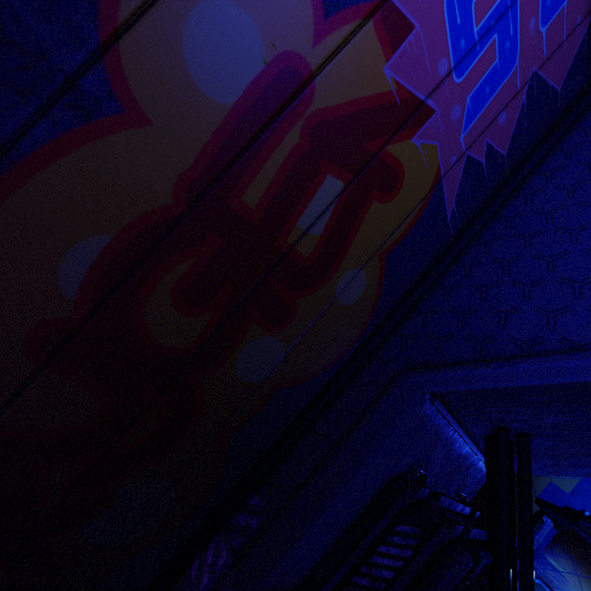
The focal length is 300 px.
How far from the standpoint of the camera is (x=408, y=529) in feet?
10.5

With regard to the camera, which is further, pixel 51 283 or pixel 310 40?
pixel 310 40

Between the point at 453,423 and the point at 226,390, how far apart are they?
2816 mm

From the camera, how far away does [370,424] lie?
10.6ft

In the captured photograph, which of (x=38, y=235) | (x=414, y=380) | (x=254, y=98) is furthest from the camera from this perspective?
(x=414, y=380)

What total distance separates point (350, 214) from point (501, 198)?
245 cm

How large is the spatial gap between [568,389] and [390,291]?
1.86m

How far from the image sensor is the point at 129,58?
1.67m

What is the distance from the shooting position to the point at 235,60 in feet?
6.30

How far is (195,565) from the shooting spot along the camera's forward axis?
3605mm

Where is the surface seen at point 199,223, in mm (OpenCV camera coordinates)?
(-724, -544, 2217)

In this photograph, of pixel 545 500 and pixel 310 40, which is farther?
pixel 545 500

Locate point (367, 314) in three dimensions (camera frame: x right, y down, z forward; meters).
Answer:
(0.90, 0.24, 3.67)

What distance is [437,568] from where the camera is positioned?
2.93 m

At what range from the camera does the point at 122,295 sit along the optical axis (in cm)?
215

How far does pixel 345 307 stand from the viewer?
3.41m

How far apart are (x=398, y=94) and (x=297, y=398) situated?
3344 mm

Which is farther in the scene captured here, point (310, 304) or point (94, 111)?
point (310, 304)

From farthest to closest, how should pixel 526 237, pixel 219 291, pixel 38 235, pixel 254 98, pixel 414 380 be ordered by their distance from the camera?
1. pixel 526 237
2. pixel 414 380
3. pixel 219 291
4. pixel 254 98
5. pixel 38 235

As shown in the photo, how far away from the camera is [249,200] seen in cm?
234

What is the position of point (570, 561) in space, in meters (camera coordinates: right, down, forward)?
(9.41, 9.13, 10.12)

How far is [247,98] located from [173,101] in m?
0.50

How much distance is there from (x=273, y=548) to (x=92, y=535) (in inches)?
70.8
